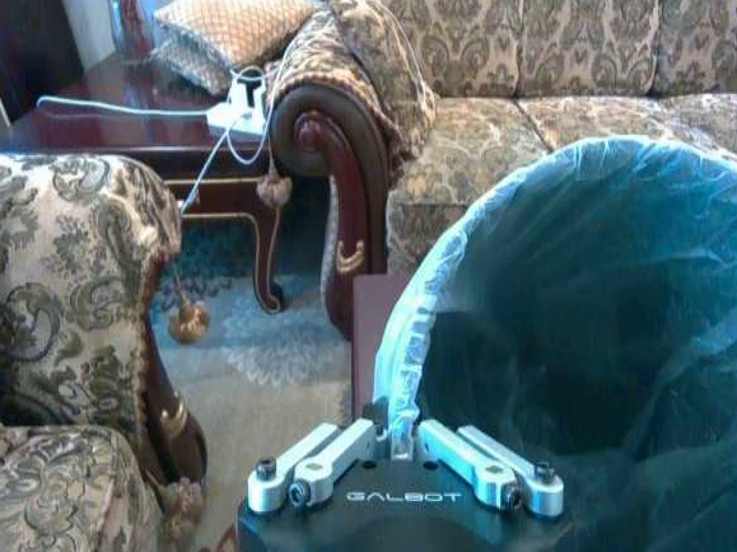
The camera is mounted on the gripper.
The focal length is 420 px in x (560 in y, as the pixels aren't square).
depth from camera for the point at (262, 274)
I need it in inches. 55.4
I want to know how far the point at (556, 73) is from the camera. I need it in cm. 156.7
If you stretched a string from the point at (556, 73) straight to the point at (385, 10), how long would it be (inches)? 28.8
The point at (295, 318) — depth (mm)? 1472
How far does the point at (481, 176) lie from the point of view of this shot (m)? 1.169
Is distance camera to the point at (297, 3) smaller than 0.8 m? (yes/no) No
